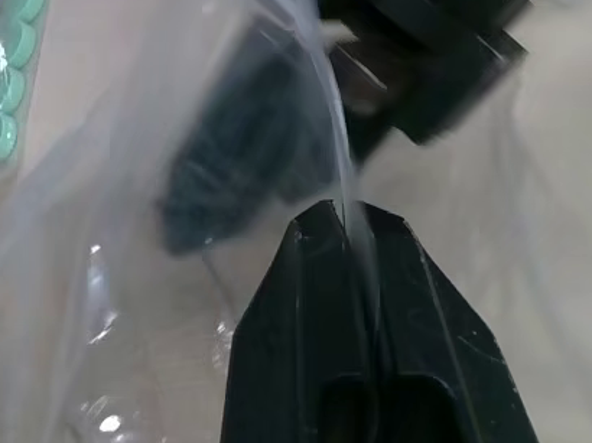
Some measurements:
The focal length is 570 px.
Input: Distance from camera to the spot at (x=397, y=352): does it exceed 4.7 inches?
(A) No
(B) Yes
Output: A
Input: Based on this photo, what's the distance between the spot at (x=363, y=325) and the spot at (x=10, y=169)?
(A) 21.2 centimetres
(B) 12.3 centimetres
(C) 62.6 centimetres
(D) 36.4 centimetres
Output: D
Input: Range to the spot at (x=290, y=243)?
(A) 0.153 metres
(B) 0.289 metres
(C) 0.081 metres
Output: C
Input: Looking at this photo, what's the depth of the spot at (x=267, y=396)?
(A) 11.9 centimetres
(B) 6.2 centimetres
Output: B
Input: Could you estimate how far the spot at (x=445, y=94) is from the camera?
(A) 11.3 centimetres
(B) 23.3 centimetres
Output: A
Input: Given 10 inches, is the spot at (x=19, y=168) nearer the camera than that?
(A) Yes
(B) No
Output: B
